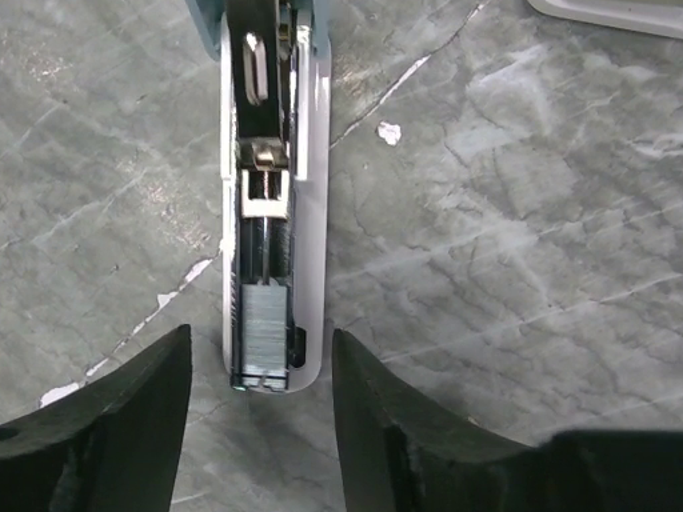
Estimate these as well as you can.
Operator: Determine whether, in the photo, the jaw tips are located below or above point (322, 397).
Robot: above
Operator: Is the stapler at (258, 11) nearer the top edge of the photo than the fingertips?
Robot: yes
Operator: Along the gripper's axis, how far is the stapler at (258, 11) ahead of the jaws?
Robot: 2.9cm
